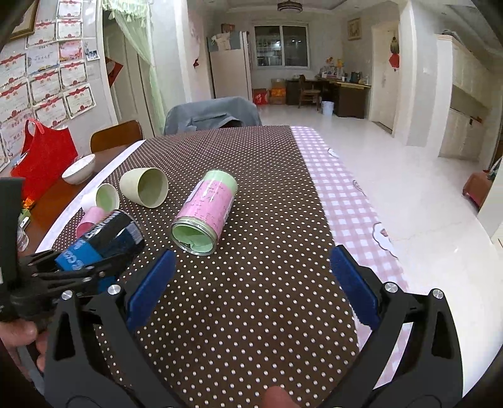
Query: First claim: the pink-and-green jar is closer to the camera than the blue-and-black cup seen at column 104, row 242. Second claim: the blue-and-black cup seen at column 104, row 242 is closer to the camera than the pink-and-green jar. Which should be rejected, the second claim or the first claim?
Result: the first claim
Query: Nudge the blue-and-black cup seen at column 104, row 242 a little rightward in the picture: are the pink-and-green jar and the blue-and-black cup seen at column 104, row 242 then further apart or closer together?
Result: closer together
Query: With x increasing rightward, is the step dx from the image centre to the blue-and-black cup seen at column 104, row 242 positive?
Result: no
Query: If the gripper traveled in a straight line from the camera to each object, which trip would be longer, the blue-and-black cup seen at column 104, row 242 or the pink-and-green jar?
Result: the pink-and-green jar
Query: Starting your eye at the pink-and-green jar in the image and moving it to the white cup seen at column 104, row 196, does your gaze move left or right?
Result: left
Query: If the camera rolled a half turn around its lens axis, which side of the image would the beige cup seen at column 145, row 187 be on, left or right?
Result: right
